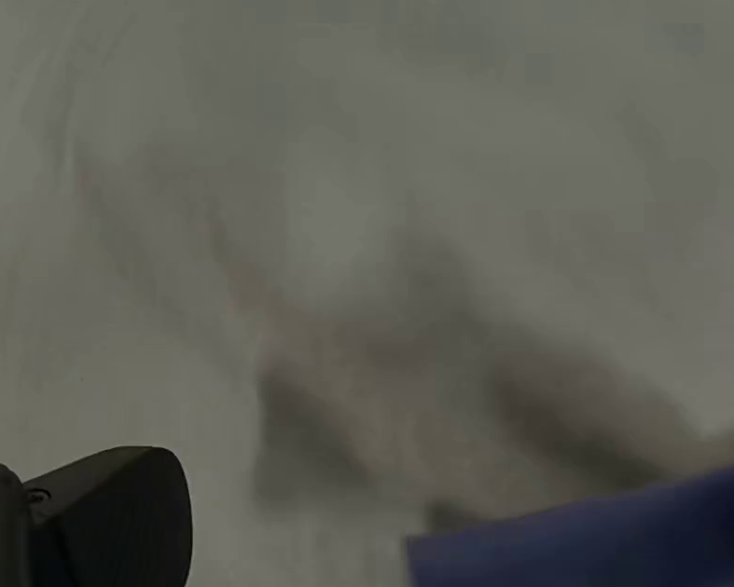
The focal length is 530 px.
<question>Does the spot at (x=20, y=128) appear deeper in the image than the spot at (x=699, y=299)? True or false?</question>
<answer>True.</answer>
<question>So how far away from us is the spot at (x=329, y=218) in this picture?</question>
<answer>134 mm.</answer>
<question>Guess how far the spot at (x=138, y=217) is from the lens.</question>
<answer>146 mm.</answer>
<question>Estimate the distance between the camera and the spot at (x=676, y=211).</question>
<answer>117 mm.</answer>
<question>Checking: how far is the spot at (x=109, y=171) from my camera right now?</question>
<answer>154 mm.</answer>
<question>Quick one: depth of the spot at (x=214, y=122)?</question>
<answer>152 mm.</answer>
